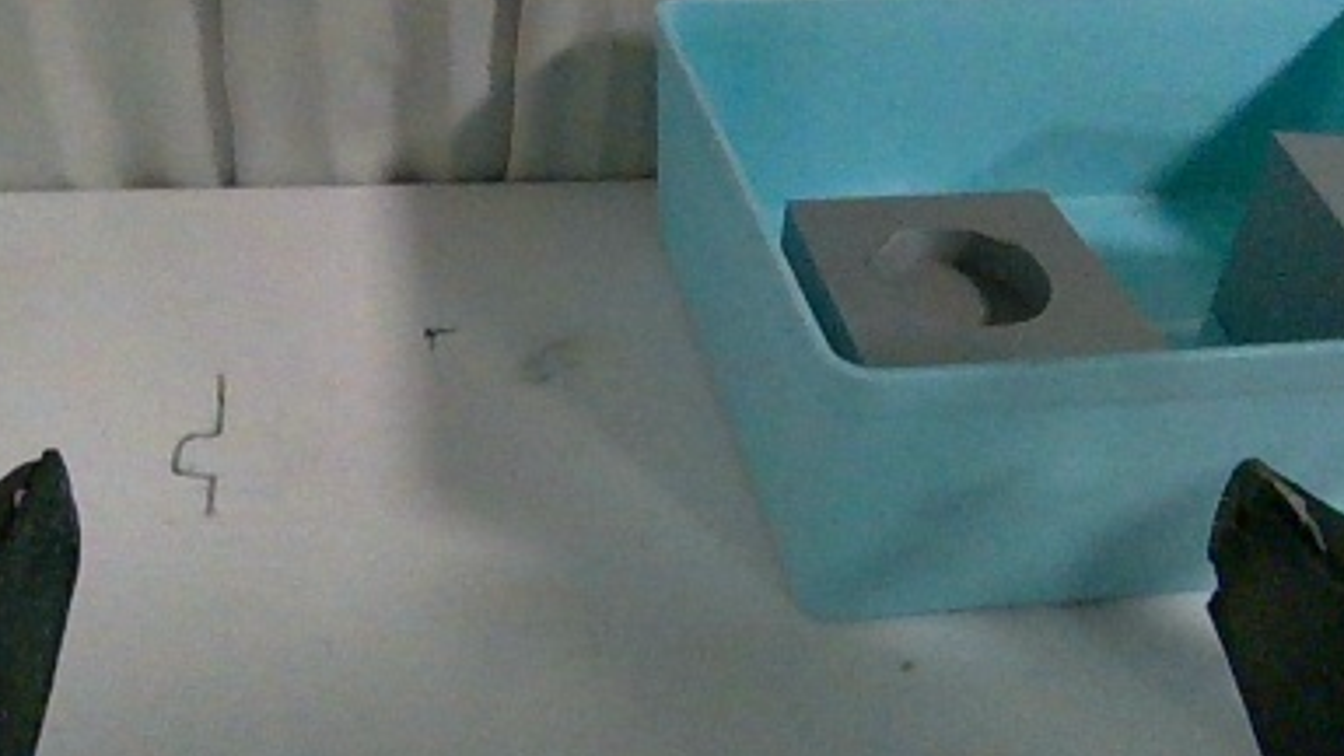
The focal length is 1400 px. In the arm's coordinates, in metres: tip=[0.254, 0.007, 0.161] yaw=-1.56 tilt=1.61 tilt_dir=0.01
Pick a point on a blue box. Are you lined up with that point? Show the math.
Blue box: at (1051, 498)
Spot straight below the gripper: below the picture
Gap right in the picture ≈ 0.154 m
Gap up in the picture ≈ 0.218 m
Picture right, in the arm's axes = (cos(yaw), sin(yaw)) = (cos(-1.56), sin(-1.56)) = (0.011, -1.000)
Picture up, in the arm's axes = (-sin(yaw), cos(yaw)) = (1.000, 0.011)
Move = gap right * picture right + gap up * picture up = 0.154 * (0.011, -1.000) + 0.218 * (1.000, 0.011) = (0.220, -0.152) m
Goal = tip + move = (0.254, 0.007) + (0.220, -0.152) = (0.474, -0.145) m
Length of the move = sqrt(0.220^2 + (-0.152)^2) = 0.267 m
Lined up (within 0.02 m)? 0.267 >= 0.02, so no
